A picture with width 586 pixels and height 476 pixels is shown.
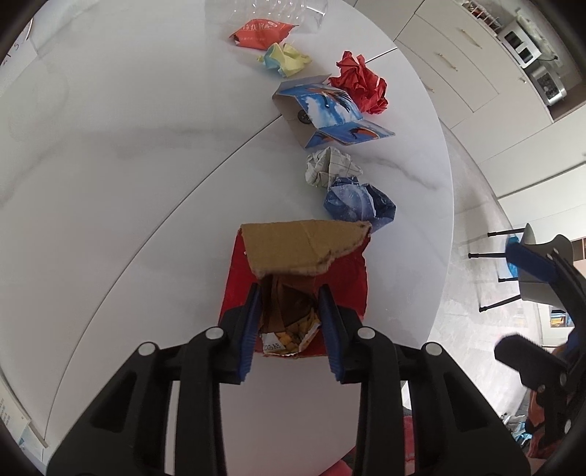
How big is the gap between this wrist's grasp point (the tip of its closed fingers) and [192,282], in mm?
63

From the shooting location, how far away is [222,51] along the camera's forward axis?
0.566 feet

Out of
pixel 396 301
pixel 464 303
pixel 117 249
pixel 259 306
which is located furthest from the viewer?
pixel 464 303

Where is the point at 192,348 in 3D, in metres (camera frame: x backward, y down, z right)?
(-0.068, 0.038, -0.034)

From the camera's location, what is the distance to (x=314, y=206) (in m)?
0.161

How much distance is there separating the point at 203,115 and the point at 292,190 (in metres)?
0.099

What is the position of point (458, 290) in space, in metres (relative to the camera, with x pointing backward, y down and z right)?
(-1.109, 0.326, 1.073)

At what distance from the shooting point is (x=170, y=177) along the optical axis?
142 millimetres

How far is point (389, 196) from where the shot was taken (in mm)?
178

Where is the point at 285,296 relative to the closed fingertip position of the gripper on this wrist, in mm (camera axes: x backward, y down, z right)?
(19, -6, -2)

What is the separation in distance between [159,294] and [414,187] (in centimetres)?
22.9

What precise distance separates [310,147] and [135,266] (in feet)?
0.517

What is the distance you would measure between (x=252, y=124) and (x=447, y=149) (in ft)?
0.769

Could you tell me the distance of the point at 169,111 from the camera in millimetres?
150

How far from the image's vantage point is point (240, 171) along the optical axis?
0.154 meters

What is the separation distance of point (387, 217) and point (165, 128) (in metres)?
0.182

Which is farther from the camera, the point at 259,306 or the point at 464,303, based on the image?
the point at 464,303

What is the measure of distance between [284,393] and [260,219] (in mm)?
125

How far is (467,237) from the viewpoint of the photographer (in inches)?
47.07

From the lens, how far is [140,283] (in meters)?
0.126

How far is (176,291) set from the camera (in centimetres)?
13.1

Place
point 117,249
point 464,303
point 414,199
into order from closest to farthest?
1. point 117,249
2. point 414,199
3. point 464,303

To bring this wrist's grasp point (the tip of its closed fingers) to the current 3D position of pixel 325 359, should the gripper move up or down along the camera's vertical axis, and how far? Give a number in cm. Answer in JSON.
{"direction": "down", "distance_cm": 5.1}

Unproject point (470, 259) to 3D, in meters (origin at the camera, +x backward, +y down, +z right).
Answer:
(-1.177, 0.139, 1.241)

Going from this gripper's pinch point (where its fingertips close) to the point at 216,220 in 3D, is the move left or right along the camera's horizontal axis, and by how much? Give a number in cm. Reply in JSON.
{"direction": "left", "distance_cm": 4.8}

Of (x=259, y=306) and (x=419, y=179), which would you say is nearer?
(x=259, y=306)
